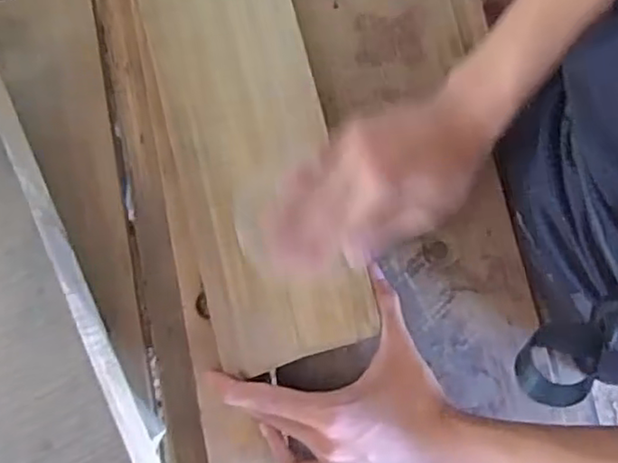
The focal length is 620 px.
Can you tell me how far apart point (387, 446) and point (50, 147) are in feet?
1.109

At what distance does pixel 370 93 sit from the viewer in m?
0.491

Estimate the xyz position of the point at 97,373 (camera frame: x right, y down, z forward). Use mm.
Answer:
(-135, 89, 425)

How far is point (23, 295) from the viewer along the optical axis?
422mm

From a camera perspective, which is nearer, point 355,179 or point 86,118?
point 355,179

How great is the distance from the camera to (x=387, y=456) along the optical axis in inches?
17.08

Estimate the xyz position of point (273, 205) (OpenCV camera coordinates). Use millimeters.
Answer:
(-24, -20, 447)

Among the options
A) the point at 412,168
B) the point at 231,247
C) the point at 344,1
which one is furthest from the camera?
the point at 344,1

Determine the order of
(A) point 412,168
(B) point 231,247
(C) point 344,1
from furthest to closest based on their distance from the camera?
1. (C) point 344,1
2. (B) point 231,247
3. (A) point 412,168

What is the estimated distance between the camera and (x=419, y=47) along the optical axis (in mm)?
497

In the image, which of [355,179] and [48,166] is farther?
[48,166]

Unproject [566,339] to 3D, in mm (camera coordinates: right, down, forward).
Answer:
(157, 65, 379)

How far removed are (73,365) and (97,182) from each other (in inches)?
6.26

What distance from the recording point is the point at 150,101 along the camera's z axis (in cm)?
50.4

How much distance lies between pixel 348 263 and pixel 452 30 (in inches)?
8.59

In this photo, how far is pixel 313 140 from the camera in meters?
0.450

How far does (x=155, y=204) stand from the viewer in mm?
517

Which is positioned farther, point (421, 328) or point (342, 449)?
point (421, 328)

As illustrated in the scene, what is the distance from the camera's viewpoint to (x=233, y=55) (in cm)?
46.7

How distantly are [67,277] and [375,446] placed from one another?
0.234 metres

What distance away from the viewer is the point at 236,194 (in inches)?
17.85

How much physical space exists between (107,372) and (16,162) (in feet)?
0.507

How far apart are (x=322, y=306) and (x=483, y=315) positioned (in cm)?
12.8
